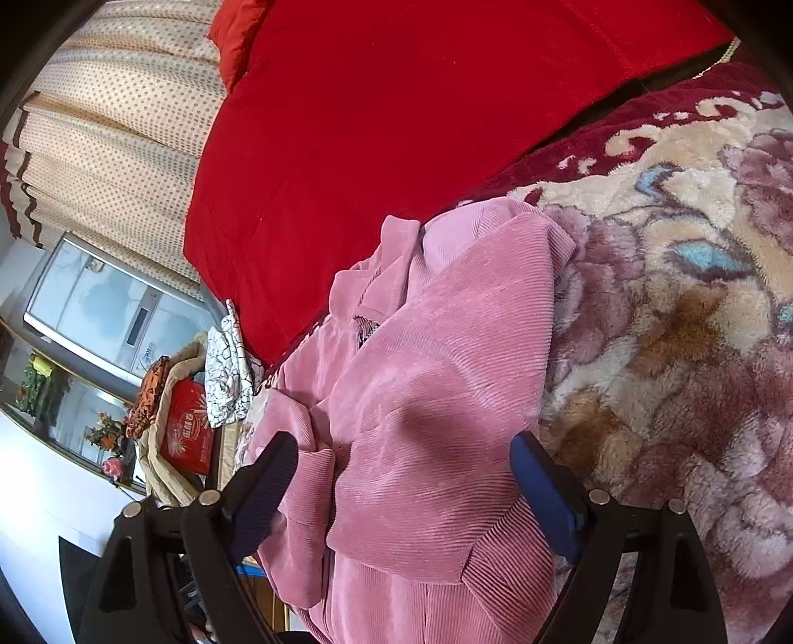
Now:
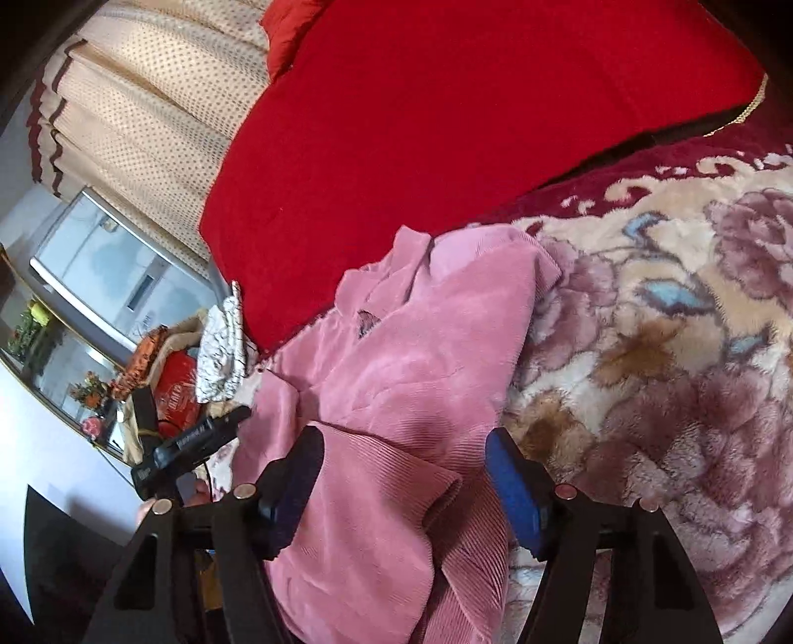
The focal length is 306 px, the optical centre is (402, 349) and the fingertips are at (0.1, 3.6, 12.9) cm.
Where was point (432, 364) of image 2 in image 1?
[444, 373]
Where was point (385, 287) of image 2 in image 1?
[378, 285]
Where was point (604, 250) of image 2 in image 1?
[619, 212]
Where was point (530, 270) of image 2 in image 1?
[543, 248]
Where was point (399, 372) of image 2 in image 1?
[408, 386]
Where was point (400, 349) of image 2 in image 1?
[405, 359]
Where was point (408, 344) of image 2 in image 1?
[413, 352]
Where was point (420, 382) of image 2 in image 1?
[432, 396]
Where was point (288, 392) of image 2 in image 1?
[298, 409]
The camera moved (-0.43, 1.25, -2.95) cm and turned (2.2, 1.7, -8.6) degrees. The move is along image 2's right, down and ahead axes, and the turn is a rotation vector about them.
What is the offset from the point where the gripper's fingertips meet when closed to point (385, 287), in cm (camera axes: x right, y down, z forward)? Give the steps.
Same point in image 1: (378, 285)
Lens distortion: small
Without the rotation = (378, 285) rotated by (-2.2, -1.7, 8.6) degrees = (378, 293)
Parallax in x = 378 − 385 = -7 px, too small to triangulate
Depth ≈ 29.3 cm
Right of the camera ≈ -1.6 cm
Down from the camera ≈ -6.1 cm
Offset = (right, down, depth) − fingertips = (-1.6, -6.1, 29.3) − (0.1, 3.6, 12.9) = (-1.7, -9.7, 16.4) cm
Between the fingers? no
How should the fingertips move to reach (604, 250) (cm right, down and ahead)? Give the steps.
Same point in image 1: (619, 212)
Lens distortion: too large to triangulate
Depth ≈ 17.4 cm
Right of the camera ≈ 14.4 cm
Down from the camera ≈ -7.0 cm
Offset = (right, down, depth) − fingertips = (14.4, -7.0, 17.4) − (0.1, 3.6, 12.9) = (14.3, -10.6, 4.5) cm
Between the fingers? no
